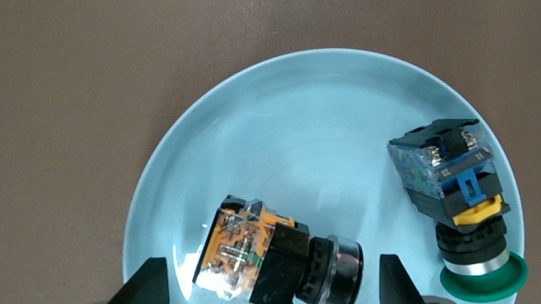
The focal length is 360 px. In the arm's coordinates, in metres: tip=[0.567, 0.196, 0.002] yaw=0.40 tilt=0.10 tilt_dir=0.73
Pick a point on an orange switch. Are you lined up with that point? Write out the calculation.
Orange switch: pixel (278, 257)
Spot straight below the gripper: (275, 263)
Error right in the picture ≈ 0.001 m
Error up in the picture ≈ 0.012 m
Picture right, in the arm's axes = (cos(yaw), sin(yaw)) = (cos(0.40), sin(0.40)) = (0.921, 0.389)
Picture up, in the arm's axes = (-sin(yaw), cos(yaw)) = (-0.389, 0.921)
Move = error right × picture right + error up × picture up = 0.001 × (0.921, 0.389) + 0.012 × (-0.389, 0.921) = (-0.004, 0.011) m
New position = tip + move = (0.567, 0.196) + (-0.004, 0.011) = (0.563, 0.207) m
Distance to move = √((-0.004)² + 0.011²) = 0.012 m
Lined up (within 0.02 m)? 0.012 < 0.02, so yes
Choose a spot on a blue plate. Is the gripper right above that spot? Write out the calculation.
Blue plate: pixel (305, 100)
Spot straight below the gripper: (275, 263)
Error right in the picture ≈ 0.015 m
Error up in the picture ≈ 0.075 m
Picture right, in the arm's axes = (cos(yaw), sin(yaw)) = (cos(0.40), sin(0.40)) = (0.921, 0.389)
Picture up, in the arm's axes = (-sin(yaw), cos(yaw)) = (-0.389, 0.921)
Move = error right × picture right + error up × picture up = 0.015 × (0.921, 0.389) + 0.075 × (-0.389, 0.921) = (-0.015, 0.075) m
New position = tip + move = (0.567, 0.196) + (-0.015, 0.075) = (0.552, 0.271) m
Distance to move = √((-0.015)² + 0.075²) = 0.076 m
Lined up (within 0.02 m)? 0.076 ≥ 0.02, so no
